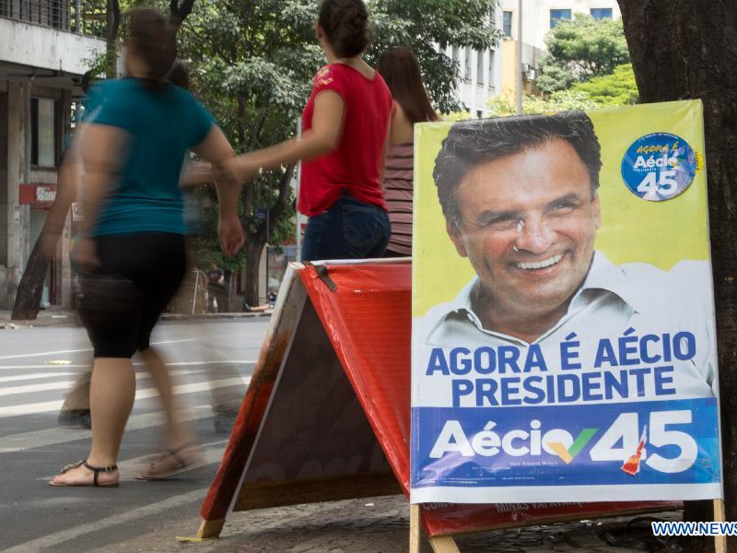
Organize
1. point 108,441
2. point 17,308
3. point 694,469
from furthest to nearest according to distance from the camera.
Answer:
point 17,308 → point 108,441 → point 694,469

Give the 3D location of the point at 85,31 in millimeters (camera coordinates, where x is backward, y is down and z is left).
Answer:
(-42106, -6848, 7931)

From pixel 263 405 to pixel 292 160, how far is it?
0.79 metres

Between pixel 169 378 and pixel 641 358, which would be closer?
pixel 641 358

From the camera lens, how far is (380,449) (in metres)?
5.33

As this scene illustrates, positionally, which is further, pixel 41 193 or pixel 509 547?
pixel 41 193

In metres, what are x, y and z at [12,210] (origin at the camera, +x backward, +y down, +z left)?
(-38.80, -1.70, 9.18)

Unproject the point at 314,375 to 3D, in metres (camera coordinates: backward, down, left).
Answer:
(-4.94, 0.33, 0.18)

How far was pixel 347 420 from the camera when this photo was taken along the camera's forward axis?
5.15m

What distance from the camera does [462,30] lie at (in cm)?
4032

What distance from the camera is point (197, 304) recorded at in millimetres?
7790

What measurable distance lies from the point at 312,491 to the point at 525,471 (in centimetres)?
129

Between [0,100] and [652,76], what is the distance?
3621 centimetres

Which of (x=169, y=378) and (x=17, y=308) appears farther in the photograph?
(x=17, y=308)

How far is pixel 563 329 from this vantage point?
4.07 meters

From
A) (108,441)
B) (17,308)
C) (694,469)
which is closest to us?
(694,469)

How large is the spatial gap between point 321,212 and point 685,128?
5.54ft

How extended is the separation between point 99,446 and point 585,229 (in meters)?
2.71

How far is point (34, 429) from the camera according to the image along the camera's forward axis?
8.51 metres

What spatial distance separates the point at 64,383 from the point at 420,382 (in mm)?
8406

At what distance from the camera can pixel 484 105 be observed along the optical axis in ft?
260

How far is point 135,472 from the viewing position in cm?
661

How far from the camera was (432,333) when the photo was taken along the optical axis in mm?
4135
